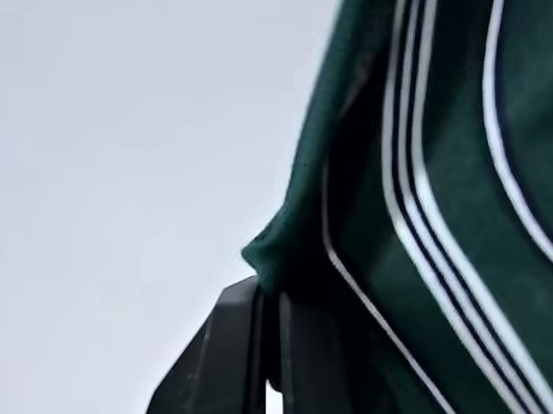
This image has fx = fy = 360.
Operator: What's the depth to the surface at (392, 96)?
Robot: 9.9 cm
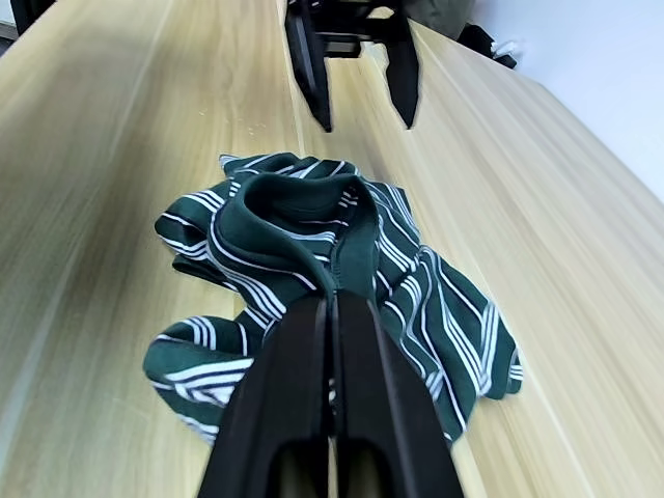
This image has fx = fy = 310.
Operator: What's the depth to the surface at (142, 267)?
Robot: 18.2 cm
